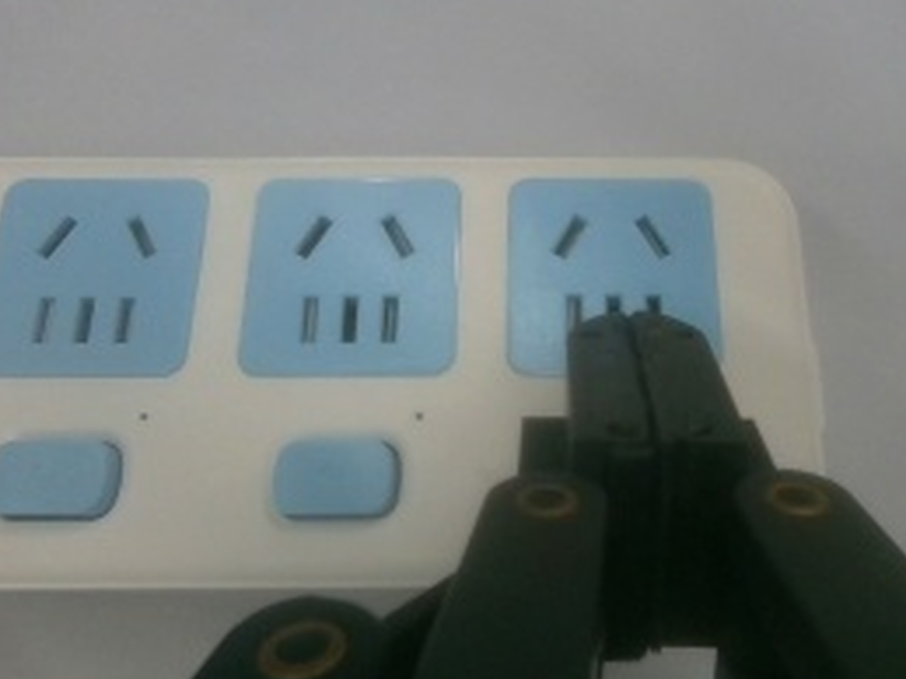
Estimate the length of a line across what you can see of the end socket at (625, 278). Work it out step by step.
True span ~ 3.4 cm
Edges: (508, 278), (715, 278)
Span in pixels = 715 - 508 = 207 px
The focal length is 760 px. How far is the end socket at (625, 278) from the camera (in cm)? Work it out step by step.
Distance = focal length * true span / span in pixels = 760 * 3.4 / 207 = 12.5 cm
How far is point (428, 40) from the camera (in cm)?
17.3
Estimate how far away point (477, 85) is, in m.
0.170
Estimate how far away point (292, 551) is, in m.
0.112
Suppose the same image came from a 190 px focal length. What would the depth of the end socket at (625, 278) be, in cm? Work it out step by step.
Distance = focal length * true span / span in pixels = 190 * 3.4 / 207 = 3.1 cm
